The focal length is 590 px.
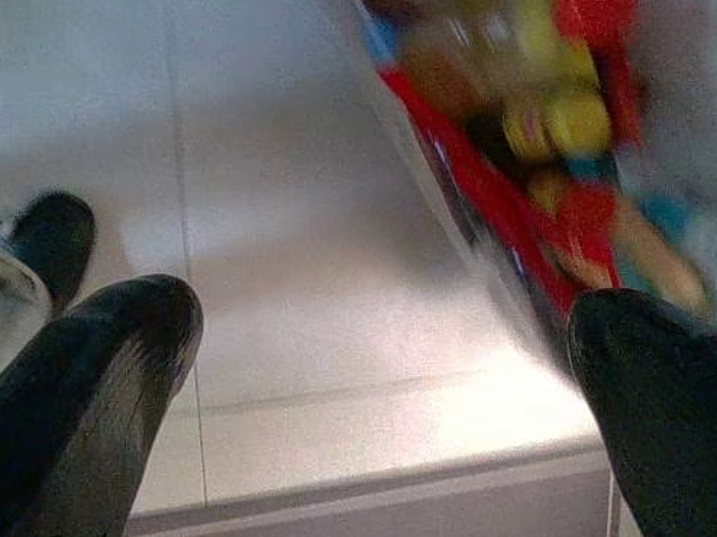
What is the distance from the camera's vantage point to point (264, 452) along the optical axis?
2.342 ft

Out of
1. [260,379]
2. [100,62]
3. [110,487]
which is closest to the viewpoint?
[110,487]

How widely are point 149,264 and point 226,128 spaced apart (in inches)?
6.50

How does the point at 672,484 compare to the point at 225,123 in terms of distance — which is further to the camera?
the point at 225,123

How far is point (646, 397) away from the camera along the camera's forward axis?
8.2cm

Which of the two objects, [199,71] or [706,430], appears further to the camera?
[199,71]

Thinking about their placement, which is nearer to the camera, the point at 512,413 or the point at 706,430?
the point at 706,430

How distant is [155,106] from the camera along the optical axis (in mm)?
568

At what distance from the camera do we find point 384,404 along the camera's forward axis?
2.475 feet

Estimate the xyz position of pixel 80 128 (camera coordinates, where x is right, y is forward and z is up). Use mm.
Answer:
(-273, 550, 137)

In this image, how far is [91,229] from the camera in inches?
22.56

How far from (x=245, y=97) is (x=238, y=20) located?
7.6cm

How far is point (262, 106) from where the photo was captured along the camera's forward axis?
0.601 meters

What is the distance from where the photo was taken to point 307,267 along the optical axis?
2.186 feet

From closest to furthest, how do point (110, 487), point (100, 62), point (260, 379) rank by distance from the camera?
point (110, 487) → point (100, 62) → point (260, 379)

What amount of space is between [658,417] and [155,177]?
57.6 cm

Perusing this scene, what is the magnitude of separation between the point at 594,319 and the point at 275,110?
0.552 meters

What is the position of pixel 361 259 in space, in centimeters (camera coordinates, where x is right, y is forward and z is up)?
(0.3, 68.6, 1.0)

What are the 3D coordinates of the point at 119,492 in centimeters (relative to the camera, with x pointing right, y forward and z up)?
(-3.1, 7.3, -2.9)

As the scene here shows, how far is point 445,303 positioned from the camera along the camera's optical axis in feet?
2.442

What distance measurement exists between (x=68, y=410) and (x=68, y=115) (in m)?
0.568

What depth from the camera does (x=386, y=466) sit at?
2.561 ft

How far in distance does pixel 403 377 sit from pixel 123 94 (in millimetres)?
468
